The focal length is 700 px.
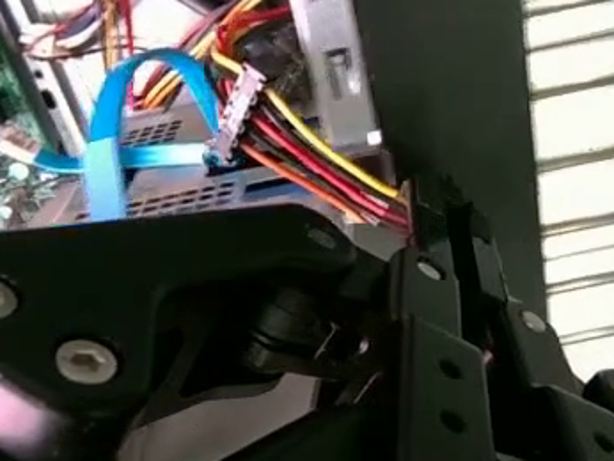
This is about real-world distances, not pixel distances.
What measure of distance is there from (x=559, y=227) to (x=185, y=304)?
32.0cm

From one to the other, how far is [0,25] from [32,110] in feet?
0.12

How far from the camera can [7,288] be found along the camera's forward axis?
8.0 cm

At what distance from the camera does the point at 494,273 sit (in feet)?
0.44

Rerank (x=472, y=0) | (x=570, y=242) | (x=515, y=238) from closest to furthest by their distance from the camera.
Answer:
1. (x=472, y=0)
2. (x=515, y=238)
3. (x=570, y=242)

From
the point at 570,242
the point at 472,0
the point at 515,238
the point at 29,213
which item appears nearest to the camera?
the point at 472,0

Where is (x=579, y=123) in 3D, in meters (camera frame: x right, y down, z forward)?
(0.137, -0.054, 0.344)

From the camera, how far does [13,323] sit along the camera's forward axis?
0.08 metres

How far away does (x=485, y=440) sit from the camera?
8.2cm

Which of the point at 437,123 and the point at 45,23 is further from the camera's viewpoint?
the point at 45,23

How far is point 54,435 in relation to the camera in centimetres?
7.2

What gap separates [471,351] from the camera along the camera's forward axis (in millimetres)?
97

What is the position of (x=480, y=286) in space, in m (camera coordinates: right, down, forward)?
(0.032, 0.010, 0.128)

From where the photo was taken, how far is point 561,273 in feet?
1.28

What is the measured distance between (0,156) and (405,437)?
12.21 inches

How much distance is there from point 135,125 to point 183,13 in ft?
0.17

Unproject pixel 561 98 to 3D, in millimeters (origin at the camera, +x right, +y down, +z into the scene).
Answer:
(125, -65, 338)

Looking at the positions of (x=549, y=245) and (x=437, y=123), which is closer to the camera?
(x=437, y=123)

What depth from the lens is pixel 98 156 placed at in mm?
156

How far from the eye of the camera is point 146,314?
0.09 m

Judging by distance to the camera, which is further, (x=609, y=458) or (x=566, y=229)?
(x=566, y=229)

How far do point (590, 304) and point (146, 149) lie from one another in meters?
0.27

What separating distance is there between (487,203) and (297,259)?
79 millimetres
